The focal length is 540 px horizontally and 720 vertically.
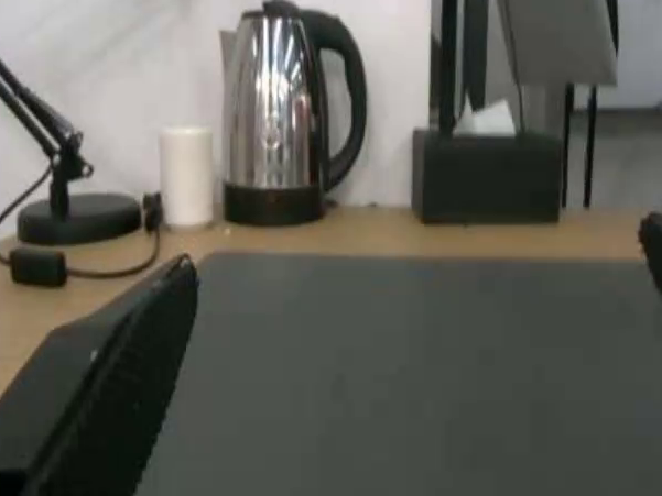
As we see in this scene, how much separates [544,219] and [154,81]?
625 millimetres

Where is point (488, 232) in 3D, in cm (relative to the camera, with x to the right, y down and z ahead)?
(21.0, -1.6, 70.2)

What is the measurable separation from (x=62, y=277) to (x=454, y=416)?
1.286ft

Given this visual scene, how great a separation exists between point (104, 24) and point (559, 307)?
2.493ft

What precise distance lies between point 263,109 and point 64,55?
0.396 meters

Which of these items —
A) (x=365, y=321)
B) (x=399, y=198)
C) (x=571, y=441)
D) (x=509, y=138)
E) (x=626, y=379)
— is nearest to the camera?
(x=571, y=441)

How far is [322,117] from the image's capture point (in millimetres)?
762

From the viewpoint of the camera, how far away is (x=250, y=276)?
1.732 feet

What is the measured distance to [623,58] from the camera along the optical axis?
97.04 inches

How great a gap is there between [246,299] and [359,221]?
0.319 meters

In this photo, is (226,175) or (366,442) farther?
(226,175)

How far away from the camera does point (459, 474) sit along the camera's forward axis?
0.250 meters

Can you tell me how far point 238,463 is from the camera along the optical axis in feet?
0.859

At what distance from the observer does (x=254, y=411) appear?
0.303m

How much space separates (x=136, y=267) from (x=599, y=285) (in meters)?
0.461

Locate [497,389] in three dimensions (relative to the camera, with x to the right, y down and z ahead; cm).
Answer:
(10.1, 6.4, 32.3)

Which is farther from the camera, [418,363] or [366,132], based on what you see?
[366,132]

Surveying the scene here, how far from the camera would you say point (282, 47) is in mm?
706

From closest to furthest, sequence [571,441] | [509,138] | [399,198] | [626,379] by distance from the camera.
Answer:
[571,441], [626,379], [509,138], [399,198]

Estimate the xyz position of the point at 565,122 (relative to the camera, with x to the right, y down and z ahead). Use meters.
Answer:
(1.109, -0.445, 2.441)

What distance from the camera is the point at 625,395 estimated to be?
31.4 centimetres

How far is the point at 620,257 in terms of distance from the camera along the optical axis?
592 millimetres

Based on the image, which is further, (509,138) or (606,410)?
(509,138)
